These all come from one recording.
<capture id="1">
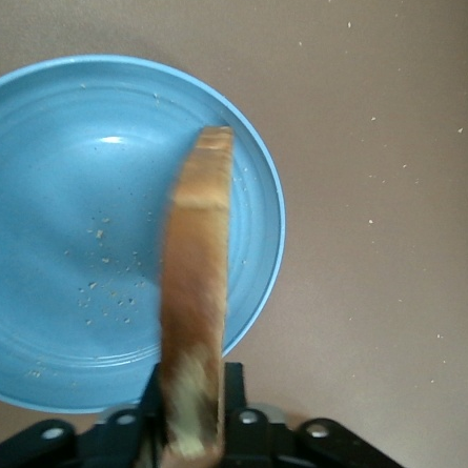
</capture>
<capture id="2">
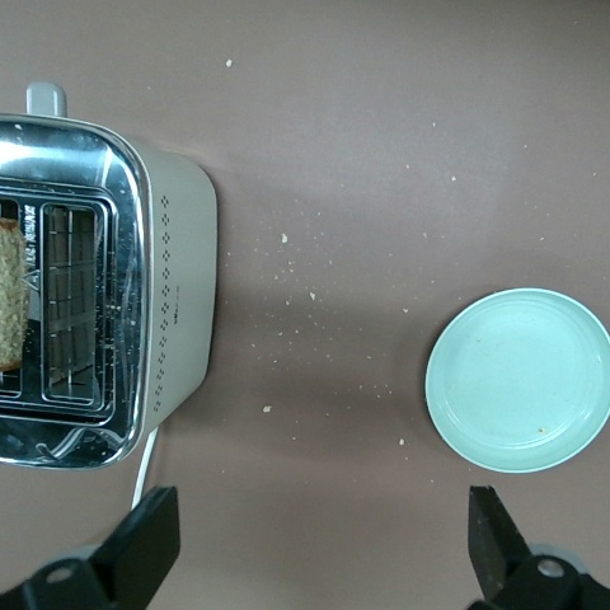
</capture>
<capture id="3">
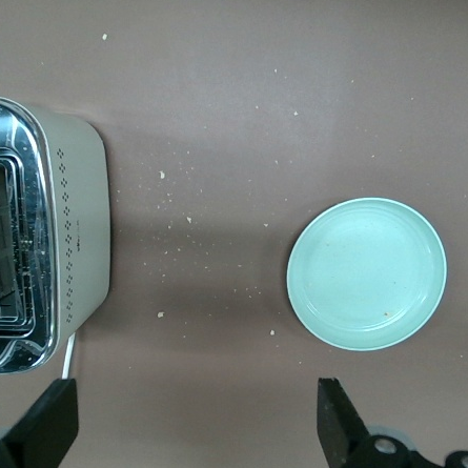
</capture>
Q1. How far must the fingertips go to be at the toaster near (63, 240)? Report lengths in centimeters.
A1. About 25 cm straight-line.

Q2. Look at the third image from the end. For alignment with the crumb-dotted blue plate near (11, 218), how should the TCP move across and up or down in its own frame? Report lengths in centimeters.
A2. 10 cm to the left and 7 cm up.

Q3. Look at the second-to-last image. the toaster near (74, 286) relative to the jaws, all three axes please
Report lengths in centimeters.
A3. Roughly 20 cm to the left, 6 cm up and 20 cm forward.

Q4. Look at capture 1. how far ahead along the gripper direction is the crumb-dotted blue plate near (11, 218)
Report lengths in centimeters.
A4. Around 5 cm forward.

